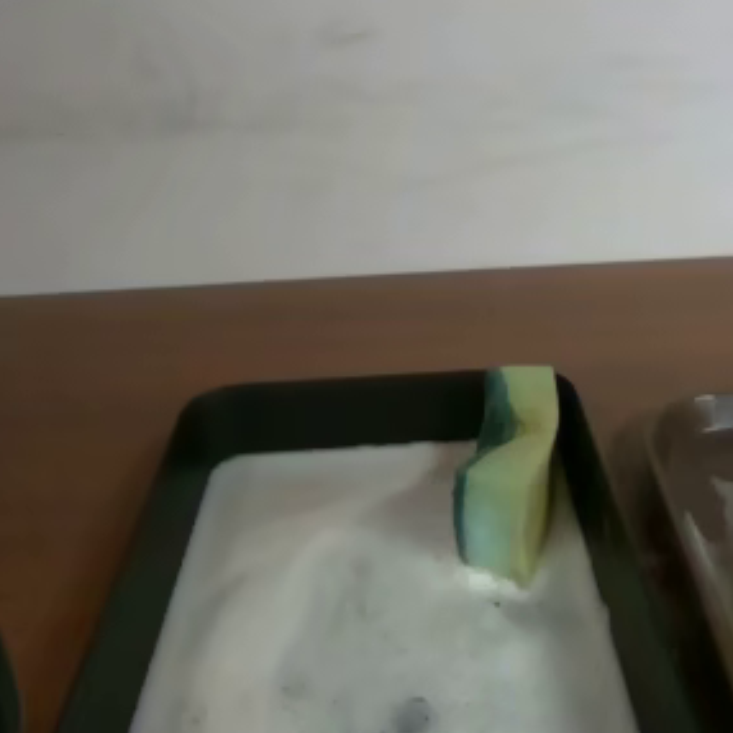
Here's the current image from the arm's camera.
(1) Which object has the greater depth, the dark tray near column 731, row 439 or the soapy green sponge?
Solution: the dark tray
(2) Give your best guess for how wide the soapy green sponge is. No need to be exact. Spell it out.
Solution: three centimetres
